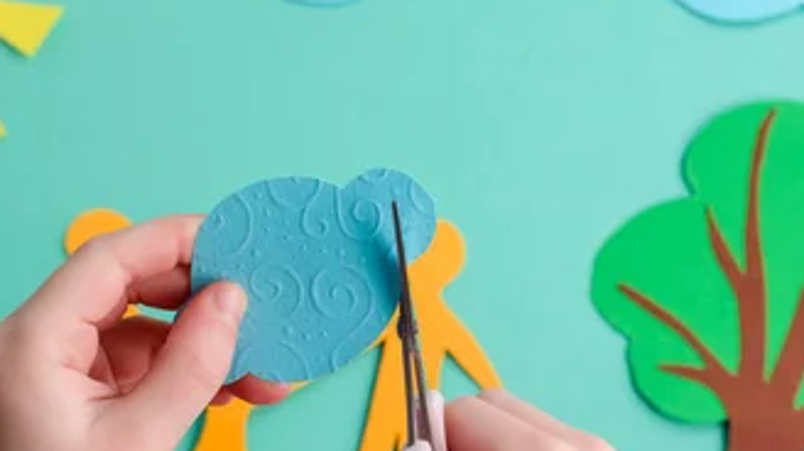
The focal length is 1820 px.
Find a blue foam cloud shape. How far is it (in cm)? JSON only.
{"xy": [312, 265], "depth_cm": 58.0}
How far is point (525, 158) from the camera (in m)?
0.75
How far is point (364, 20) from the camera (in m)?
0.76
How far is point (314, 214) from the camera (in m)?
0.58
